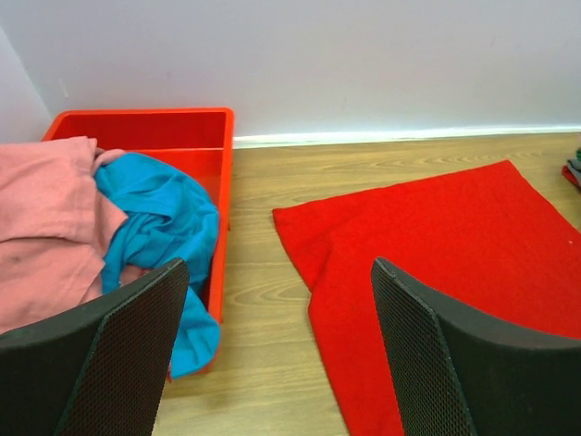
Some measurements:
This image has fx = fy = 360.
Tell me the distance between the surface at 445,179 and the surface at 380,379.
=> The surface at 380,379 lies at a distance from the surface at 445,179 of about 0.38 metres.
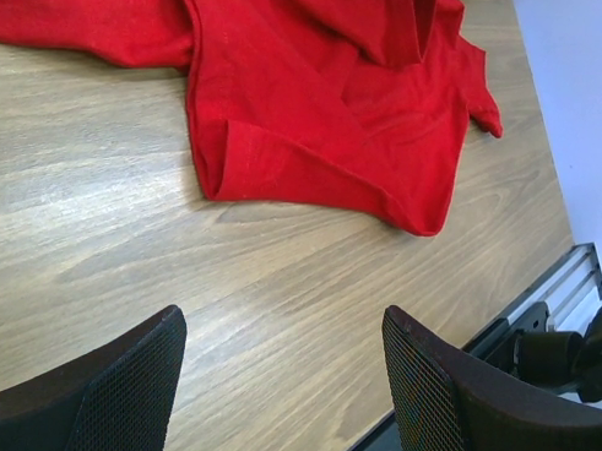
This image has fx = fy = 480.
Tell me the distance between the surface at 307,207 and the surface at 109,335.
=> The surface at 109,335 lies at a distance from the surface at 307,207 of about 0.16 metres.
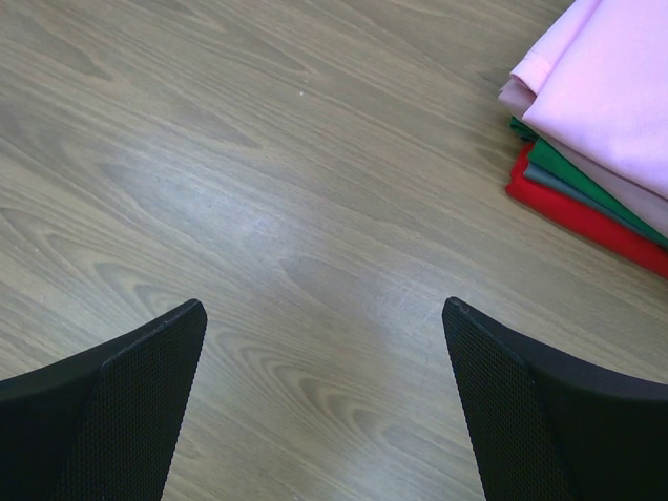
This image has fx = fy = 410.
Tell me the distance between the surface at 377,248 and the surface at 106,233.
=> The surface at 106,233 lies at a distance from the surface at 377,248 of about 0.20 metres.
